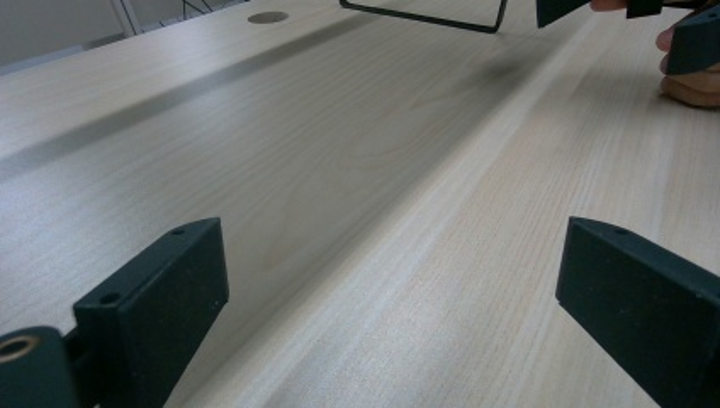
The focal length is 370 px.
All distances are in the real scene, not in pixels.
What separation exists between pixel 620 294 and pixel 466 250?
0.112 metres

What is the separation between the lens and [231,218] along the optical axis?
8.35 inches

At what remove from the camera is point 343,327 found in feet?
0.519

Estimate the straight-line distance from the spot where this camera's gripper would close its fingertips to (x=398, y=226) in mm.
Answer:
91

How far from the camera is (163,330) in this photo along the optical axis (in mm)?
66

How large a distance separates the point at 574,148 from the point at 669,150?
0.213 feet

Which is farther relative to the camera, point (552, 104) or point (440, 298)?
point (552, 104)

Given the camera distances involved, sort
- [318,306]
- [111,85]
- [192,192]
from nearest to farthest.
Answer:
[318,306], [192,192], [111,85]

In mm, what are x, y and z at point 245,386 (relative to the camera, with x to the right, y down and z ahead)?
(-44, 70, 141)

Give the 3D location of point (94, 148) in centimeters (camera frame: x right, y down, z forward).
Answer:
(-19.3, -4.0, 26.5)

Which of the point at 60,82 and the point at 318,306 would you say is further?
the point at 60,82

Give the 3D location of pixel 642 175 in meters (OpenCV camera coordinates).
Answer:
(0.181, -0.018, 0.235)

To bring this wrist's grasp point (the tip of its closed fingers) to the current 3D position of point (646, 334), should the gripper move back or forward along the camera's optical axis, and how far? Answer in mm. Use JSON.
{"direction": "back", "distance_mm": 39}

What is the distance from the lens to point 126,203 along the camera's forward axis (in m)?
0.219

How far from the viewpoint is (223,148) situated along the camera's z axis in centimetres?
26.1

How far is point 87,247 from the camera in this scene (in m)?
0.193

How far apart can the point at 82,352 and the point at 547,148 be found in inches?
10.81

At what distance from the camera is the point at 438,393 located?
138 millimetres

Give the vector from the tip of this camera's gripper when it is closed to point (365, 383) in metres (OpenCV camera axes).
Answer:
(-0.007, 0.061, 0.027)

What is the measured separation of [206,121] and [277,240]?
14.9cm

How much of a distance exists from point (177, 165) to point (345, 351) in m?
0.175

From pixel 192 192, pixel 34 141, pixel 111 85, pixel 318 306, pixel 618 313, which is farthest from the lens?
pixel 111 85

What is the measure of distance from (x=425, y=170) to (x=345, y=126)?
78mm

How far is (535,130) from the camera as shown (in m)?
0.277

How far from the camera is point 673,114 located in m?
0.290

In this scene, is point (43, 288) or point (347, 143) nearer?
point (43, 288)

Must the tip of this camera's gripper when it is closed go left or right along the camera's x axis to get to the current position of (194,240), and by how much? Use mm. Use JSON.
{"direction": "left", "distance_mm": 44}
